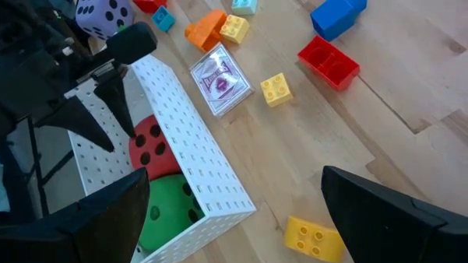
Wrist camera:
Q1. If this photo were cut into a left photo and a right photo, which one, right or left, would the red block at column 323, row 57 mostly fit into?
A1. right

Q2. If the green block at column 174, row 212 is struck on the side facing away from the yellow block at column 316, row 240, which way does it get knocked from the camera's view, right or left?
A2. right

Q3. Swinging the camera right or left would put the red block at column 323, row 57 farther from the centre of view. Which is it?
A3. left

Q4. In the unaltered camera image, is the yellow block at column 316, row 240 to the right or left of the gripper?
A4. right

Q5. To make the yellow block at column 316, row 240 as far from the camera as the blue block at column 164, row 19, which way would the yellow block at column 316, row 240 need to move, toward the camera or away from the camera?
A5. away from the camera

